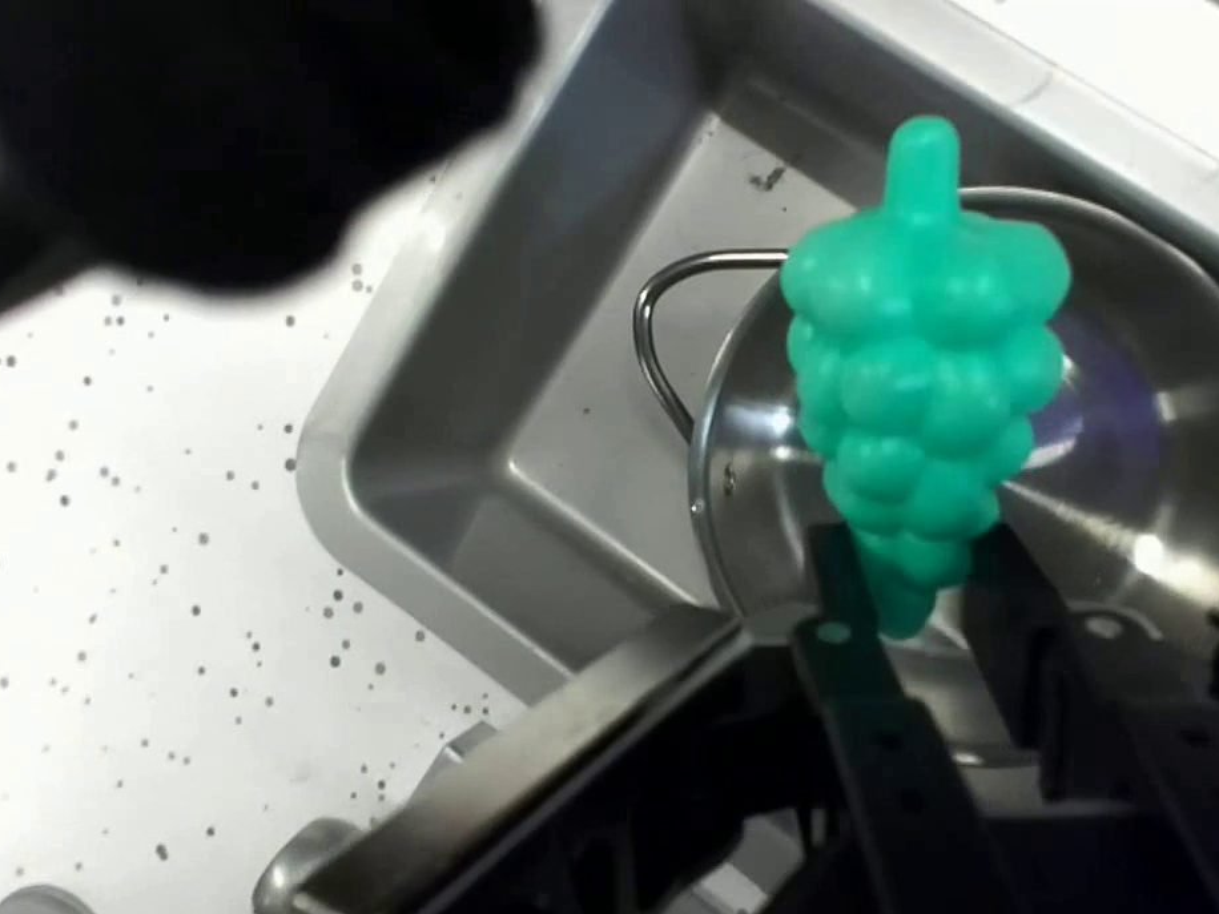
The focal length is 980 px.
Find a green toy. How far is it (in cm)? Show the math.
Pixel: (922, 284)
Edge pixels: (787, 261), (1019, 469)
Size in pixels = sqrt((1019 - 787)^2 + (469 - 261)^2) = 312 px
Real size ≈ 4.8 cm
Distance = focal length * real size / size in pixels = 980 * 4.8 / 312 = 15.1 cm
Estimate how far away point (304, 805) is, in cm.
27.3
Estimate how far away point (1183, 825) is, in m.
0.083
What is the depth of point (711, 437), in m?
0.216
